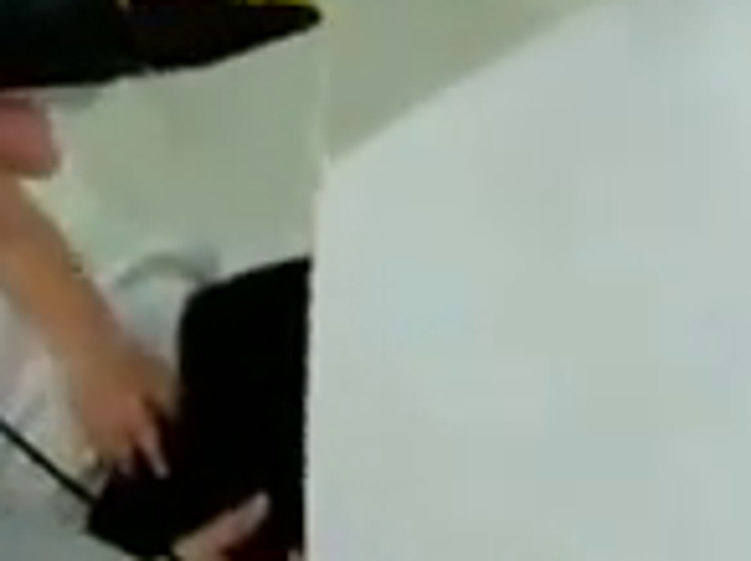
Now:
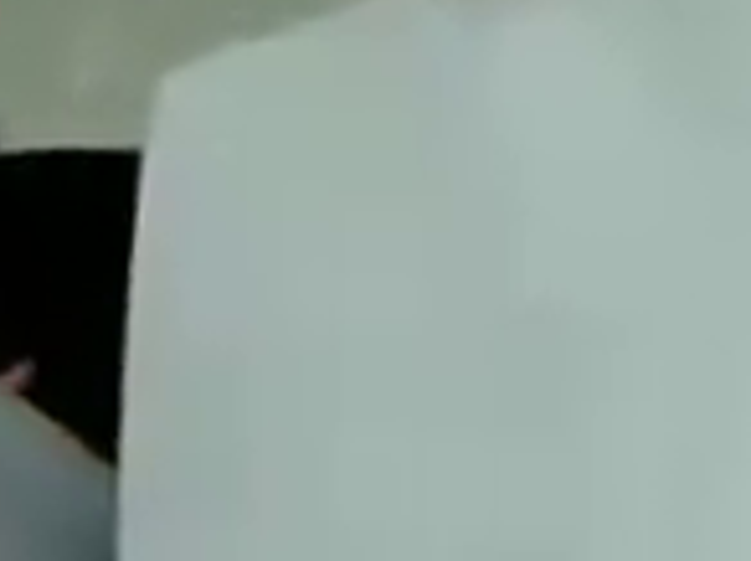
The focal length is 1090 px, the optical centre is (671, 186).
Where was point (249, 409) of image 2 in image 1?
[438, 528]
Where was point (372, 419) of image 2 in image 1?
[576, 518]
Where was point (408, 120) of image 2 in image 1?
[582, 157]
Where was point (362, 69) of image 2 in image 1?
[527, 113]
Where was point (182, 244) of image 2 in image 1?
[355, 348]
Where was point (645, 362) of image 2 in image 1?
out of view
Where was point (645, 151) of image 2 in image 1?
out of view
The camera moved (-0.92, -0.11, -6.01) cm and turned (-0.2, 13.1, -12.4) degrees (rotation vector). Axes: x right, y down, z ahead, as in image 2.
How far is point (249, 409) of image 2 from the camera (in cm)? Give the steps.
In image 1: (438, 528)
Lens distortion: too large to triangulate
Estimated depth ≈ 30.2 cm
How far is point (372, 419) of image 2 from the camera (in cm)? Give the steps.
In image 1: (576, 518)
Lens distortion: too large to triangulate
Estimated depth ≈ 29.3 cm
